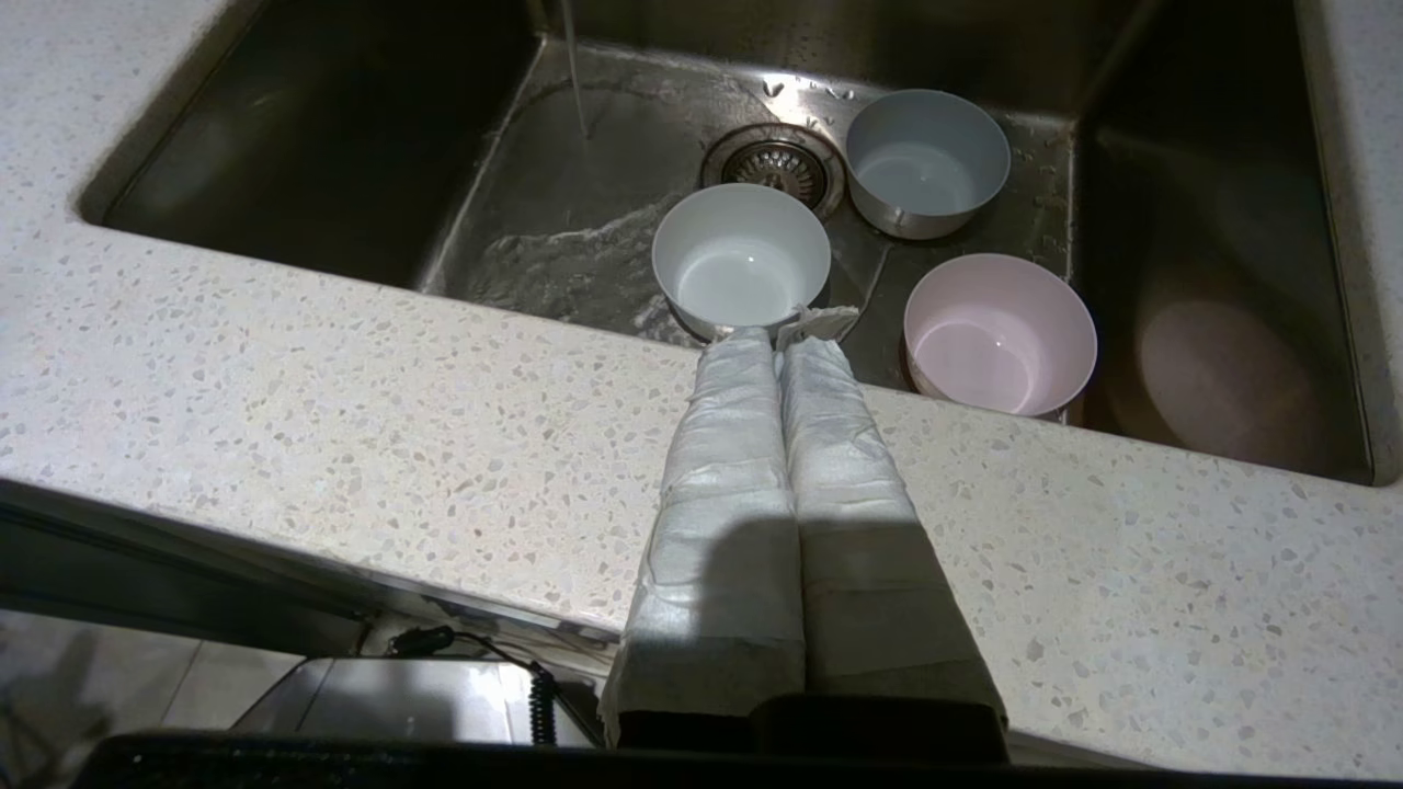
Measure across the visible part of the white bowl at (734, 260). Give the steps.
Real size ≈ 12.2 cm
Endpoints: (669, 300), (811, 214)
Size in pixels = sqrt((811 - 669)^2 + (300 - 214)^2) = 166 px
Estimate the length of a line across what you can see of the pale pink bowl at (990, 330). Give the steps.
Real size ≈ 13.3 cm
Endpoints: (906, 313), (1096, 352)
Size in pixels = sqrt((1096 - 906)^2 + (352 - 313)^2) = 194 px
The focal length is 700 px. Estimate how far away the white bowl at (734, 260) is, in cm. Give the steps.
Distance = focal length * real size / size in pixels = 700 * 12.2 / 166 = 51.4 cm
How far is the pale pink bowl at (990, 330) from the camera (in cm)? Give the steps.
Distance = focal length * real size / size in pixels = 700 * 13.3 / 194 = 48.0 cm
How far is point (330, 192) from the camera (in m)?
0.432
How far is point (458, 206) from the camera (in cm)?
57.0
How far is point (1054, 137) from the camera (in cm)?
59.8
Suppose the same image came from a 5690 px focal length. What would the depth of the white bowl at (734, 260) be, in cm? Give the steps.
Distance = focal length * real size / size in pixels = 5690 * 12.2 / 166 = 418.2 cm
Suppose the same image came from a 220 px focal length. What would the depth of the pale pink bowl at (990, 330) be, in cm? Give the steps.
Distance = focal length * real size / size in pixels = 220 * 13.3 / 194 = 15.1 cm
